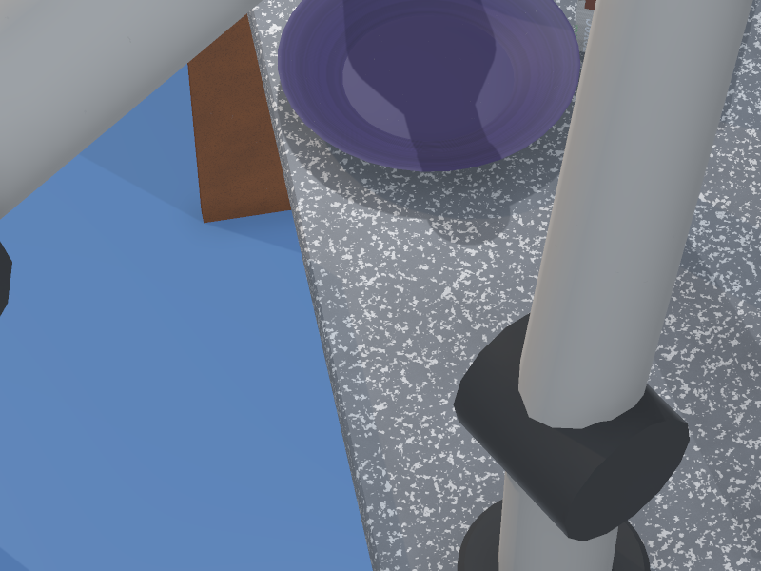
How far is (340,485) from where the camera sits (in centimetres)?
241.5

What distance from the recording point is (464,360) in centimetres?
148.8

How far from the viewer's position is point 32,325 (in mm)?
2543

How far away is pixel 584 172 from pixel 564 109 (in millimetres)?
527

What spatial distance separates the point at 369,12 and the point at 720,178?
0.929ft

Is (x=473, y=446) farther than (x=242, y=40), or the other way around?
(x=242, y=40)

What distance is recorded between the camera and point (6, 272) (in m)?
0.76

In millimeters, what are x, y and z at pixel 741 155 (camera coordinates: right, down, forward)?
(249, -89, 1596)

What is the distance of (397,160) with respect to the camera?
1.57m

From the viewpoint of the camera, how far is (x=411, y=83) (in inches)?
64.24

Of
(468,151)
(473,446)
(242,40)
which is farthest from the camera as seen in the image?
(242,40)

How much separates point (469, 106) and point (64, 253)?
1077 mm

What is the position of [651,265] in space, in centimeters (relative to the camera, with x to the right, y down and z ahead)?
(12.8, -0.9, 110.0)

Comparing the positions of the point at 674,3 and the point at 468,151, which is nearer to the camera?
the point at 674,3

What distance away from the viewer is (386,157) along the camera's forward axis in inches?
61.76

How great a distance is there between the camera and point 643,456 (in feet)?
3.96

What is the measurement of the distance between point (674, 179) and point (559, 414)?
177 mm

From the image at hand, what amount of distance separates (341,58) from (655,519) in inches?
16.89

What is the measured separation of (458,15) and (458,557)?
472mm

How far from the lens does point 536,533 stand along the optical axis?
4.169ft

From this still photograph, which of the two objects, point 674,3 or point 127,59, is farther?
point 674,3

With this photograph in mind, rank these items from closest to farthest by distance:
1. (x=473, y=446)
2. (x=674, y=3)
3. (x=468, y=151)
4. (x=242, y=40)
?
(x=674, y=3), (x=473, y=446), (x=468, y=151), (x=242, y=40)

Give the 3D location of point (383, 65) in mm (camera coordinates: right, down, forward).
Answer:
(2, -156, 1643)
